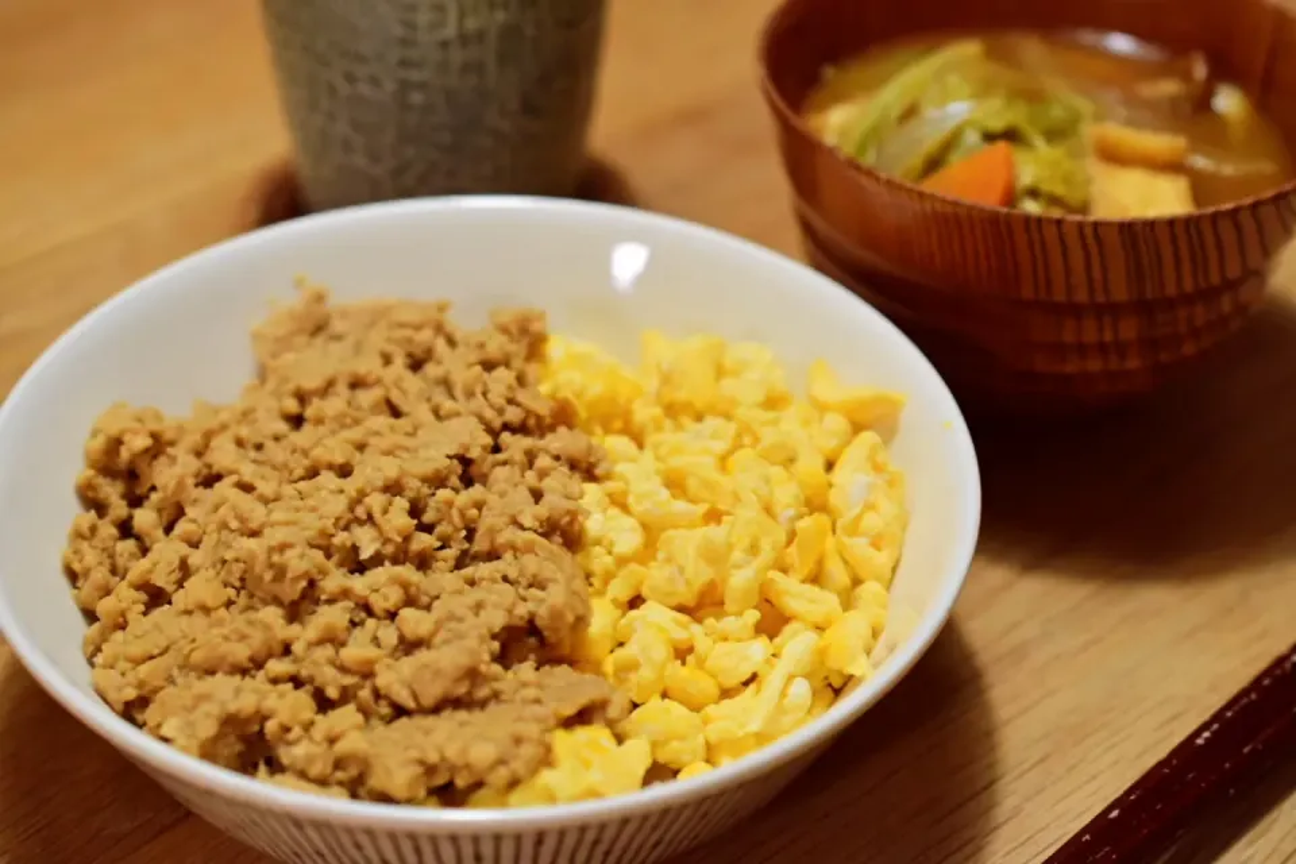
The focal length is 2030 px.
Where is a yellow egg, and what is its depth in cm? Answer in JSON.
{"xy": [721, 554], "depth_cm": 38.4}
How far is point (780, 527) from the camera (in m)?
0.396
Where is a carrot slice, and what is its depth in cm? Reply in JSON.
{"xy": [978, 177], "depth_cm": 44.4}
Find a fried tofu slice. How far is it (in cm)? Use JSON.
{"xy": [1137, 192], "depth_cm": 45.4}
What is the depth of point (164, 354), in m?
0.423
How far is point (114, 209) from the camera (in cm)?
52.4
